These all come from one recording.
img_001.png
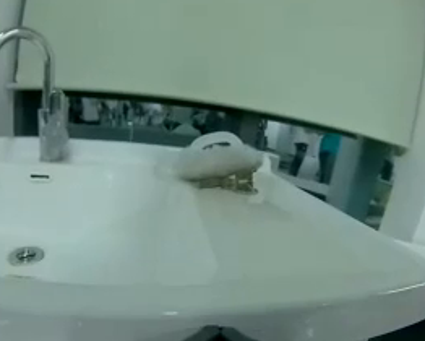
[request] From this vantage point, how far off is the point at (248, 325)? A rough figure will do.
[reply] 12 centimetres.
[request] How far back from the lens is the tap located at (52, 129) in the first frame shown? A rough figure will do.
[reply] 43 centimetres.
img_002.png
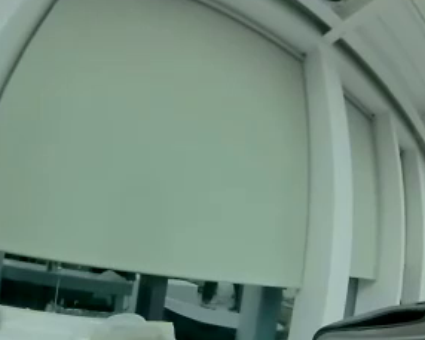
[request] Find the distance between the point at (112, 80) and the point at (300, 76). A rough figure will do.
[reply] 127 centimetres.
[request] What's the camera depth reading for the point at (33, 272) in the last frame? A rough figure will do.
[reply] 91 centimetres.
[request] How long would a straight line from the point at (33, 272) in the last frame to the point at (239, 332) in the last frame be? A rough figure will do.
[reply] 141 centimetres.
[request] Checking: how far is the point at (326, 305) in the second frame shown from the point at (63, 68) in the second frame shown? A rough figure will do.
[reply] 159 centimetres.
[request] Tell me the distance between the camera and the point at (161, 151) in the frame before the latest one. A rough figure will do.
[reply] 57 centimetres.
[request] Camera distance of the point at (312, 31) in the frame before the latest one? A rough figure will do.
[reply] 76 centimetres.
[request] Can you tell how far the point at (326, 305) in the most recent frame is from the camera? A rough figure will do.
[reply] 93 centimetres.
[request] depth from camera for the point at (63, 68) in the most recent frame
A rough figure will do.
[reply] 80 centimetres.
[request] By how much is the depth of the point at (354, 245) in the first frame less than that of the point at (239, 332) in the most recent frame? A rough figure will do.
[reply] 104 centimetres.
